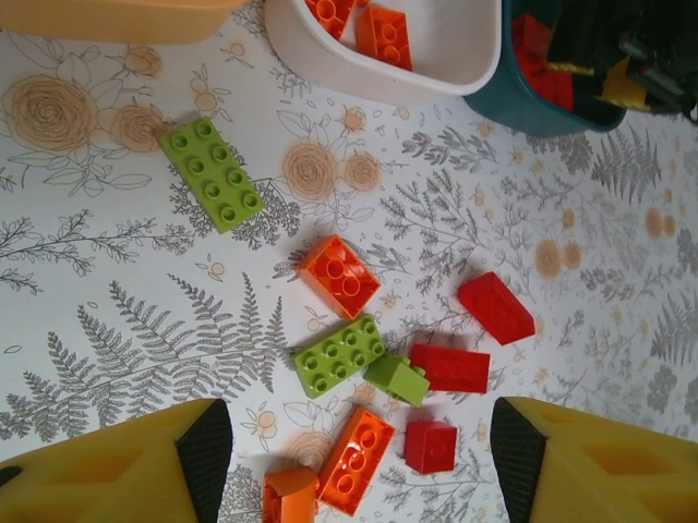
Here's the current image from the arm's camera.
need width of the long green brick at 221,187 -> That'd be about 3.2 centimetres.
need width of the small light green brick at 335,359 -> That'd be about 3.1 centimetres.
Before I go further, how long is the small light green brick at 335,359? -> Best guess, 6.4 centimetres.
